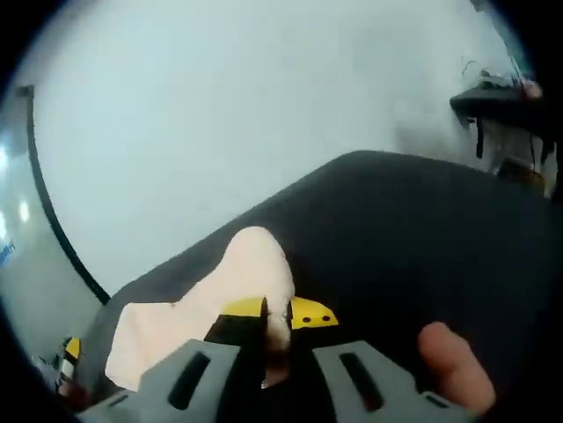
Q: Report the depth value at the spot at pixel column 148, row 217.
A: roughly 48.5 centimeters
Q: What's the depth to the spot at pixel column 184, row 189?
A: roughly 47.8 centimeters
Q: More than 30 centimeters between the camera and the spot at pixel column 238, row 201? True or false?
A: true
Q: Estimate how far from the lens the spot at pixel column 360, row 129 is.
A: roughly 47.5 centimeters
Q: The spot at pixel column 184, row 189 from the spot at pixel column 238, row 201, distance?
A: roughly 16.4 centimeters
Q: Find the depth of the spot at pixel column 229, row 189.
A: roughly 49.8 centimeters
